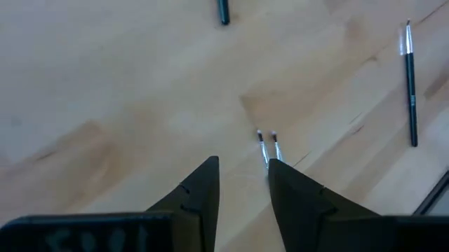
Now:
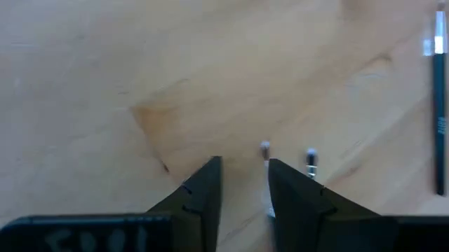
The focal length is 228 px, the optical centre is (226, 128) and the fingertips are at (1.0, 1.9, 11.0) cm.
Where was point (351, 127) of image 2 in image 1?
[355, 103]
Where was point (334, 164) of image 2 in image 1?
[345, 127]
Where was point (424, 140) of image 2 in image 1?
[402, 110]
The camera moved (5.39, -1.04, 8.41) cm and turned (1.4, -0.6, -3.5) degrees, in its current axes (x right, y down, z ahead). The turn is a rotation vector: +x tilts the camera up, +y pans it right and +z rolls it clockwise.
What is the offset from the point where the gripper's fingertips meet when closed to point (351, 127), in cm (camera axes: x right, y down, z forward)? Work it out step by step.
In image 1: (355, 103)
Lens distortion: small
Corrected for the turn = (355, 103) rotated by (-1.4, 0.6, 3.5) degrees = (359, 117)
Disparity in y = 117 − 127 = -10 px
Pixels from centre = 117 − 128 = -11 px
Depth = (focal length × move down − pixels from centre × move ahead) ÷ disparity = (228 × (-1.04) − (-11) × 8.41) ÷ (-10) = (-237.12 − (-92.51)) ÷ (-10) = -144.61 ÷ (-10) = 14.5 cm
Right of the camera = (x − centre x) × depth ÷ focal length = (351 − 226) × 14.5 ÷ 228 = 7.9 cm
Down from the camera = (y − centre y) × depth ÷ focal length = (127 − 128) × 14.5 ÷ 228 = -0.1 cm
From the fingertips = (right, down, depth) − fingertips = (7.9, -0.1, 14.5) − (1.0, 1.9, 11.0) = (6.9, -2.0, 3.5) cm
If I closed now, would that point be between the fingertips? no
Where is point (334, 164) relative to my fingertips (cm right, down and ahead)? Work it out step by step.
In image 1: (345, 127)
Lens distortion: small
Corrected for the turn = (345, 127) rotated by (-1.4, 0.6, 3.5) degrees = (348, 140)
Disparity in y = 140 − 164 = -24 px
Pixels from centre = 140 − 128 = 12 px
Depth = (focal length × move down − pixels from centre × move ahead) ÷ disparity = (228 × (-1.04) − 12 × 8.41) ÷ (-24) = (-237.12 − 100.92) ÷ (-24) = -338.04 ÷ (-24) = 14.1 cm
Right of the camera = (x − centre x) × depth ÷ focal length = (334 − 226) × 14.1 ÷ 228 = 6.7 cm
Down from the camera = (y − centre y) × depth ÷ focal length = (164 − 128) × 14.1 ÷ 228 = 2.2 cm
From the fingertips = (right, down, depth) − fingertips = (6.7, 2.2, 14.1) − (1.0, 1.9, 11.0) = (5.7, 0.3, 3.1) cm
If I closed now, would that point be between the fingertips? no
